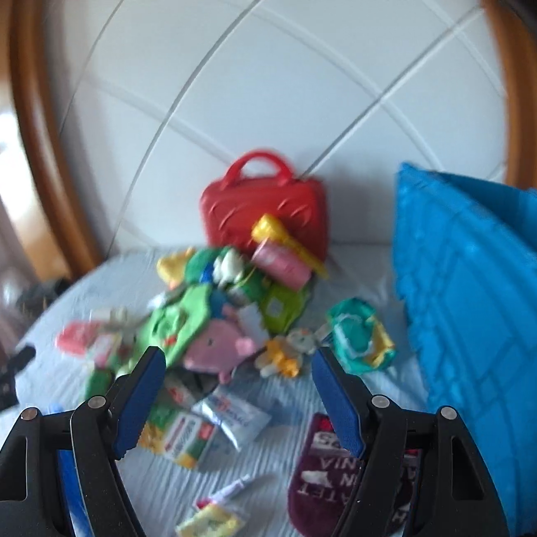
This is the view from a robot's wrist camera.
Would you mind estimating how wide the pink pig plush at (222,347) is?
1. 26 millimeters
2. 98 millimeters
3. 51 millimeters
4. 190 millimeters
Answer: 2.
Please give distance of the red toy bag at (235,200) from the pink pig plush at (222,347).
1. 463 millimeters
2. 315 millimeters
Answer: 2.
